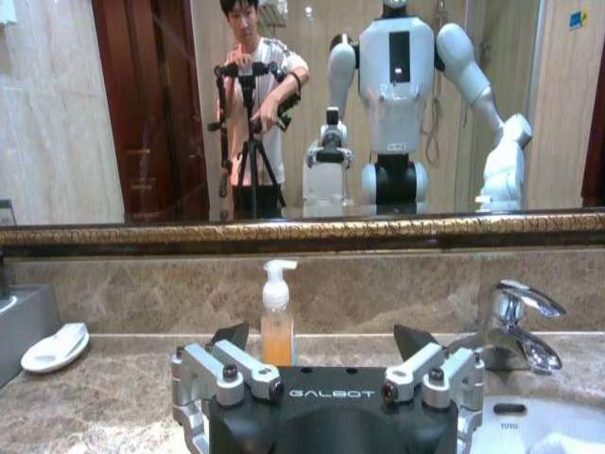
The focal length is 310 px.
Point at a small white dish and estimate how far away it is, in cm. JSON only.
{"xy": [55, 346], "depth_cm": 56.5}
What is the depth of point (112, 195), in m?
1.176
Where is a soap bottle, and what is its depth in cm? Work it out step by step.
Location: (277, 317)
Opposite edges: (263, 311), (290, 312)
Size in the image = √((290 − 263)² + (312 − 311)²) = 27 px
Actual size ≈ 4.3 cm
Depth = focal length × actual size ÷ size in the image = 310 × 4.3 ÷ 27 = 49.4 cm
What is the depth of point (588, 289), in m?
0.541
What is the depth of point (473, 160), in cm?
263.1
